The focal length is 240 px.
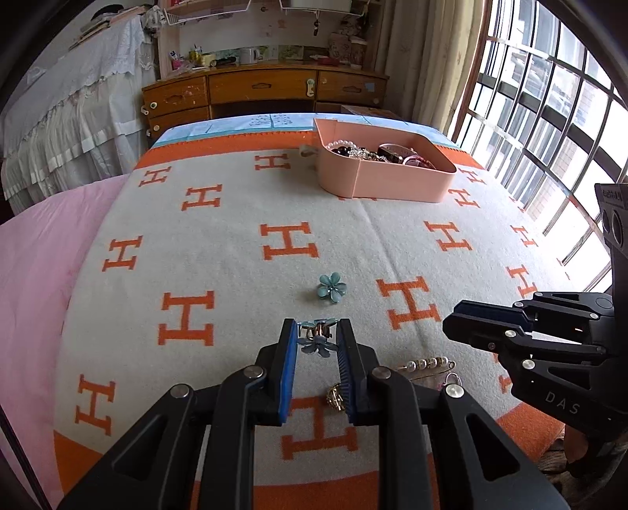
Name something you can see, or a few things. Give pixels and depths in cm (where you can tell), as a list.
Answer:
- pink tray (393, 184): 25.0 cm
- wooden dresser (267, 94): 88.5 cm
- pink sheet (35, 255)
- small blue flower hair clip (317, 338): 12.8 cm

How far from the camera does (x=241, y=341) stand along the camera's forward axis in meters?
0.154

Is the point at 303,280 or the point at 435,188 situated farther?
the point at 435,188

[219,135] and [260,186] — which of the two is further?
[219,135]

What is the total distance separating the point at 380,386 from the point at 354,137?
0.342 metres

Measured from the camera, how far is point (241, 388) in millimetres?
71

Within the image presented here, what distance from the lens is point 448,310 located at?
0.179 metres

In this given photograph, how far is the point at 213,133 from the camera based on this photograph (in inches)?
14.57

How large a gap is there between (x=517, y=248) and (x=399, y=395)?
31.1cm

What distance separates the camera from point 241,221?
22.5 cm

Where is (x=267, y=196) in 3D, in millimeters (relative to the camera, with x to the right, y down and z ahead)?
(-48, -76, 251)

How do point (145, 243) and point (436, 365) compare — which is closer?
point (436, 365)

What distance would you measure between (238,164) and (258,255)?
0.552 ft

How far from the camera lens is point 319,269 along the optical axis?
196 millimetres

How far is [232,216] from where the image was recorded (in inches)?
9.02

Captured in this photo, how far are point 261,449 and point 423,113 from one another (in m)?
0.991

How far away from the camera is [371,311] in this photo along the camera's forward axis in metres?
0.175

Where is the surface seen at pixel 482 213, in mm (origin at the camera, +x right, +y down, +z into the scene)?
(241, -75, 275)
